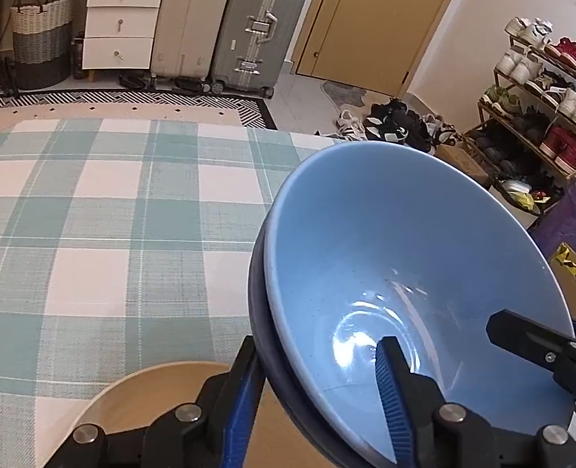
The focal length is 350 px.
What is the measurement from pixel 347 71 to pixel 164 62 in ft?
5.34

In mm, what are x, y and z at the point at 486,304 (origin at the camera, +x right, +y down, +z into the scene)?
(133, 47, 207)

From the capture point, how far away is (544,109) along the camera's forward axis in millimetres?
1618

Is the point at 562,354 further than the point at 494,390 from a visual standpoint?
No

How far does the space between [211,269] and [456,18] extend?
3.24 metres

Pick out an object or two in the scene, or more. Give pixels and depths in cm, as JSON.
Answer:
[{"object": "shoe rack", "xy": [554, 89], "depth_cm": 138.9}]

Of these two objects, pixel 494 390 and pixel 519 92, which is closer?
pixel 494 390

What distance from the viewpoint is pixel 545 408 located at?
0.13 meters

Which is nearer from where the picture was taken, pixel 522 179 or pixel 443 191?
pixel 443 191

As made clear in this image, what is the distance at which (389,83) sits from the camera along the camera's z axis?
2941 mm

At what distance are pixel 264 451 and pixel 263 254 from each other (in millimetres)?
204

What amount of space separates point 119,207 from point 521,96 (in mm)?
2354

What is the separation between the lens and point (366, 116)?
8.112 ft

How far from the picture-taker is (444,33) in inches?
102.02

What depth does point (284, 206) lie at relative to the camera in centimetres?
14.8

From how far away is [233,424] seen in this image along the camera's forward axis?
79 mm

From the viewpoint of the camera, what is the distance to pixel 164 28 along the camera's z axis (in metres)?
1.65

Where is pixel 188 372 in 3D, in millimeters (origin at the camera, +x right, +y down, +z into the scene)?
(-85, 113, 268)
